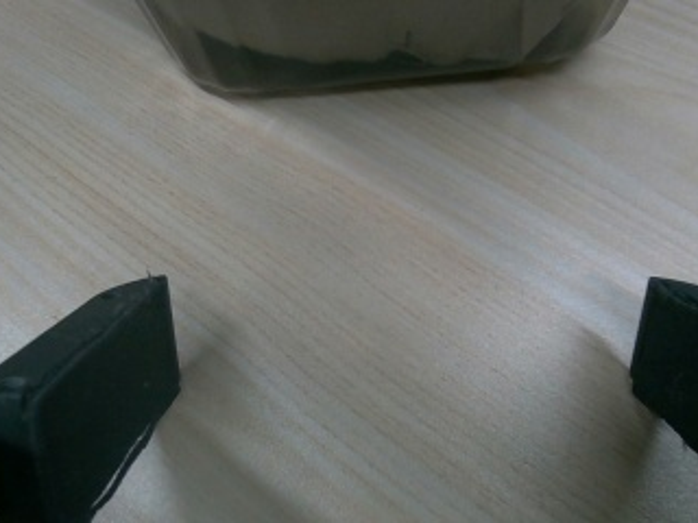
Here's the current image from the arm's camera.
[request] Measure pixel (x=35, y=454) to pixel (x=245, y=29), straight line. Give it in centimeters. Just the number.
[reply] 9.4
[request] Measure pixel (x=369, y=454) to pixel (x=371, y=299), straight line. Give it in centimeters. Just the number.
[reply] 3.2
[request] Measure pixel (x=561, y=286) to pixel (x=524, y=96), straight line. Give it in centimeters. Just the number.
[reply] 5.7
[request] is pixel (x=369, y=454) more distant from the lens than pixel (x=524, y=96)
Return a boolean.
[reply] false
